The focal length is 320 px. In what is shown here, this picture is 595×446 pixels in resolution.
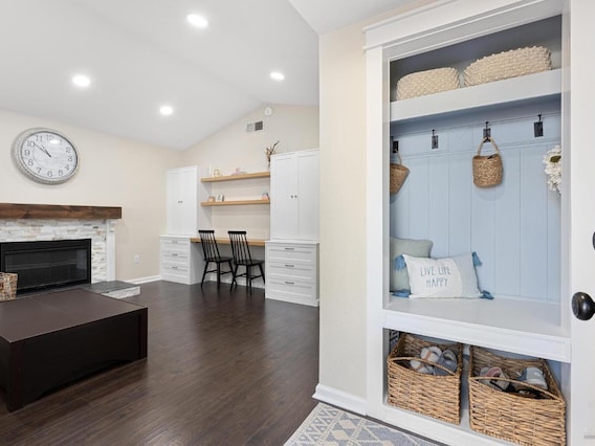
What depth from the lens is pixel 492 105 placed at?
1.74 m

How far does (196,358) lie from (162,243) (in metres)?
3.69

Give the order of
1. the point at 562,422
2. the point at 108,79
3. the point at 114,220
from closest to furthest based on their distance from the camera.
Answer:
the point at 562,422 < the point at 108,79 < the point at 114,220

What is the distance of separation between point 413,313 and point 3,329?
2552 mm

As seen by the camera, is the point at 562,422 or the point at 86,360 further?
the point at 86,360

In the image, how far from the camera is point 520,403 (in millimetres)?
1502

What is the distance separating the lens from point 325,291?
2.01 m

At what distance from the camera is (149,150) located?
5657 millimetres

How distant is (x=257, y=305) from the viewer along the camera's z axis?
419 centimetres

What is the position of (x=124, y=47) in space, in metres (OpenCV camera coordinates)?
(-1.91, -1.93, 3.45)

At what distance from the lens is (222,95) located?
15.7ft

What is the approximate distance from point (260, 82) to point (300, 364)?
133 inches

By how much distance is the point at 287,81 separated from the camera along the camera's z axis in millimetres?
3914

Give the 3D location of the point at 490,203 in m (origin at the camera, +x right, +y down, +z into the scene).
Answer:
(1.20, -0.12, 2.04)

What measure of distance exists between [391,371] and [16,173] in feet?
16.3

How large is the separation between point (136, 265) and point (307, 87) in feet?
13.4

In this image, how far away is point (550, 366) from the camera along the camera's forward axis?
182 cm

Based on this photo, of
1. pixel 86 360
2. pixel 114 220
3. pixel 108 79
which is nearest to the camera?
pixel 86 360

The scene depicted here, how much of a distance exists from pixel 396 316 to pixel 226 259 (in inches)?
148

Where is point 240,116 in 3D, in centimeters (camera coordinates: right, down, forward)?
(-100, -185, 551)

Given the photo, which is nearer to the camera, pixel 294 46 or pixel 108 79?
pixel 294 46

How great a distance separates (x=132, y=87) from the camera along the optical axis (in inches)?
162
